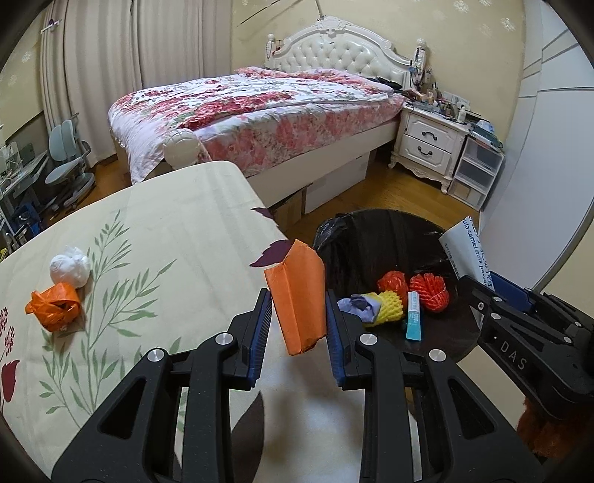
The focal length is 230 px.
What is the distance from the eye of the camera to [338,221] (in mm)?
311

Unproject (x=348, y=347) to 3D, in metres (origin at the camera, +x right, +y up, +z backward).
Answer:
(0.018, -0.038, -0.074)

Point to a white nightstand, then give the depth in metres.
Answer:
[431,145], 1.406 metres

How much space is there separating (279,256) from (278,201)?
752 mm

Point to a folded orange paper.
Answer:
(297, 294)

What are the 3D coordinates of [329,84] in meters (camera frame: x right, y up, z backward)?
(0.198, 0.989, -1.209)

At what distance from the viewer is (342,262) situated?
33.4 centimetres

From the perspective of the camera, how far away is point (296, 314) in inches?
4.11

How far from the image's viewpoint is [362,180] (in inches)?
61.65

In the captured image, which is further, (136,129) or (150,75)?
(150,75)

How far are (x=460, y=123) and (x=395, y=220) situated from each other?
1648mm

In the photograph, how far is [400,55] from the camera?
1.42 meters

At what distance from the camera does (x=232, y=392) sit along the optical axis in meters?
0.12

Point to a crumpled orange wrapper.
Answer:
[54,307]

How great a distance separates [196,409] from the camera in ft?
0.14

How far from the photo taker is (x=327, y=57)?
180.2 cm

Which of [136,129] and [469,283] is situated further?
[136,129]

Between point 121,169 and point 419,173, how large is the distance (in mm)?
2796

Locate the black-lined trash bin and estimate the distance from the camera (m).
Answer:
(371, 242), 0.369 m

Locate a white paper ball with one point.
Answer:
(71,266)

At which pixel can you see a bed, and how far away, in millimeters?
(260,108), 667 millimeters

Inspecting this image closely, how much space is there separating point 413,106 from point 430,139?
28.0cm
